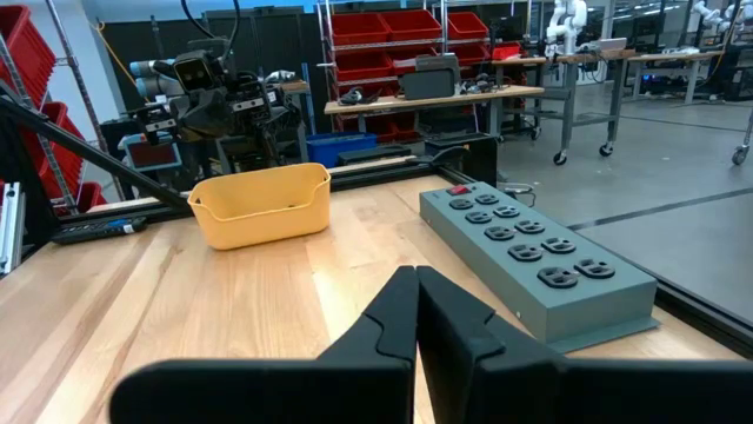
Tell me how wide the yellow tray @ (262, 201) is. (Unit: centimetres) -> Something like 18.0 cm.
